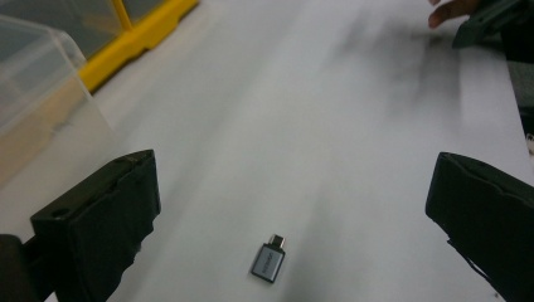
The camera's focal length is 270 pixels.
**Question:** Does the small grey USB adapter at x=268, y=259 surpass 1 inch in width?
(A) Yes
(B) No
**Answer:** B

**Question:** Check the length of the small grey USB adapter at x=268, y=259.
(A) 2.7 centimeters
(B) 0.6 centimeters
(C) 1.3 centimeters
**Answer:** A

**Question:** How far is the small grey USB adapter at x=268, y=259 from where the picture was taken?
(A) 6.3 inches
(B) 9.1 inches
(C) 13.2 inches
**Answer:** A

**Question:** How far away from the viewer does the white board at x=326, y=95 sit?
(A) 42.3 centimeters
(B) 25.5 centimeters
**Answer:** B

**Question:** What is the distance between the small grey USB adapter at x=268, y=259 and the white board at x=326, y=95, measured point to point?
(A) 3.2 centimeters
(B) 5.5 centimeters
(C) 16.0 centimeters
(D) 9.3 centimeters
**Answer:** C

